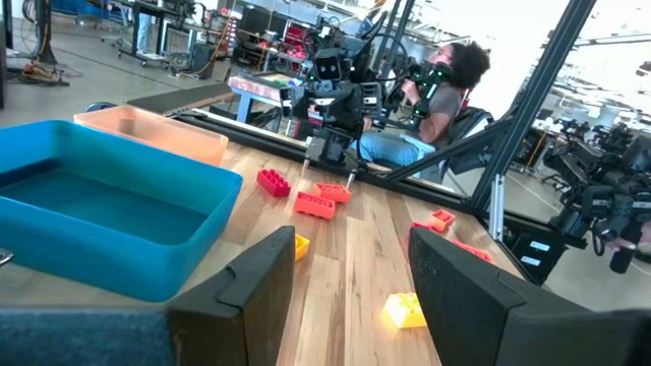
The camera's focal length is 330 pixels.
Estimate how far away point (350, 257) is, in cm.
45.6
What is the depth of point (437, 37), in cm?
356.3
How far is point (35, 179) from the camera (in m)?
0.395
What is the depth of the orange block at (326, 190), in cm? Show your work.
Real span ~ 7.1 cm
Opposite edges: (312, 188), (350, 195)
Span in the image = sqrt((350 - 312)**2 + (195 - 188)**2) = 39 px
Depth = focal length * real span / span in the image = 330 * 7.1 / 39 = 60.1 cm
